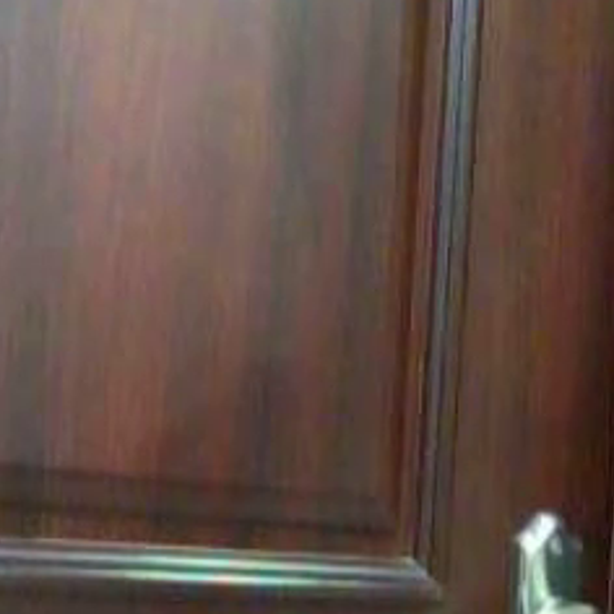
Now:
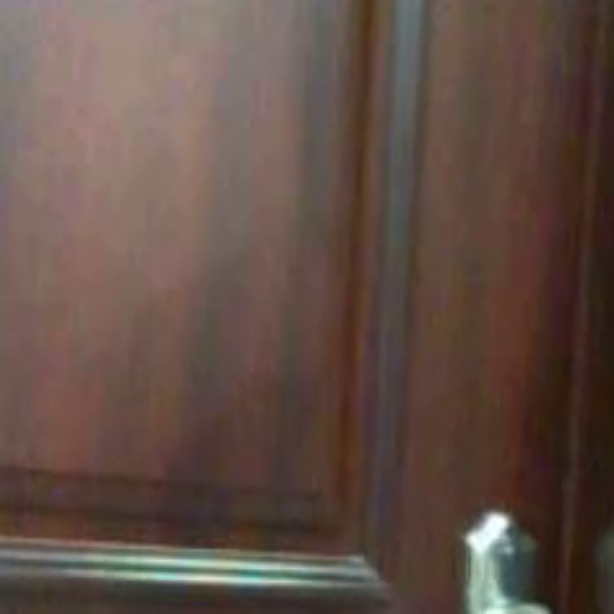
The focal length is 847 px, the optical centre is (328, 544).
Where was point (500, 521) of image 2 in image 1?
[550, 523]
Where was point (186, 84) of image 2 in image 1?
[245, 87]
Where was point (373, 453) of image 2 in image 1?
[426, 456]
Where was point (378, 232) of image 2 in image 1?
[432, 235]
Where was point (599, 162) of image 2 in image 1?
out of view
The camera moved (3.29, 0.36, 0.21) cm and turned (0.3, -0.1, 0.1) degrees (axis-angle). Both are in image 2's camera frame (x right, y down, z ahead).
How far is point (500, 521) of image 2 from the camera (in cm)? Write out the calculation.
In image 1: (550, 523)
Lens distortion: small
Without the rotation = (550, 523) rotated by (-0.3, 0.1, -0.1) degrees = (552, 527)
Disparity in x = 552 − 500 = 52 px
Pixels from centre = 552 − 328 = 224 px
Depth = (focal length × move right − pixels from centre × move ahead) / disparity = (847 × 3.29 − 224 × 0.21) / 52 = (2786.63 − 47.04) / 52 = 2739.59 / 52 = 52.7 cm
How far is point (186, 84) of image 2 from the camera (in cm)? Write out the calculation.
In image 1: (245, 87)
Lens distortion: small, but non-square pixels can throw off triangulation
Depth by eye ≈ 45.9 cm
